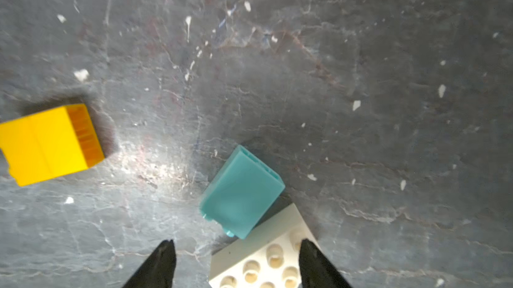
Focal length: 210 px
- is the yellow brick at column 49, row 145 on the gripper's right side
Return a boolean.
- false
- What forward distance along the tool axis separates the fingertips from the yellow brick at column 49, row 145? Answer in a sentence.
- In the pointing direction, the distance still to close between the jaws and the yellow brick at column 49, row 145 is 1.1 inches.
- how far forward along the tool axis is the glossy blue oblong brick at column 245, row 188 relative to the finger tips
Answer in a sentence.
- Only counting the approach direction, the glossy blue oblong brick at column 245, row 188 is forward of the fingertip plane by 1.0 inches.
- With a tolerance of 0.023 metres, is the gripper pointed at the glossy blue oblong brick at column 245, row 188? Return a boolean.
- true
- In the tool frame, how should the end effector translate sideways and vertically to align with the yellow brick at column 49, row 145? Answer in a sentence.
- Move the gripper 3.8 inches to the left and 1.4 inches up.
